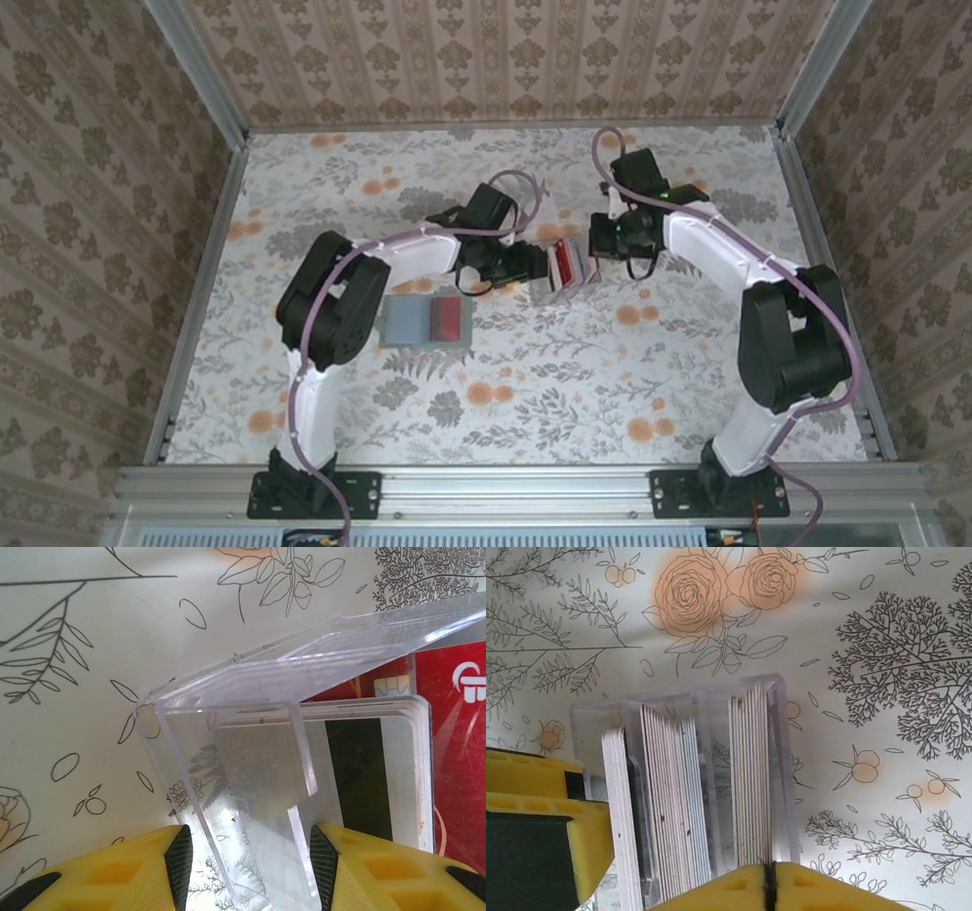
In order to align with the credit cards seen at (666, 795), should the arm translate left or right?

left

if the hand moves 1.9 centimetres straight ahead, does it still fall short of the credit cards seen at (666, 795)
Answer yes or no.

yes

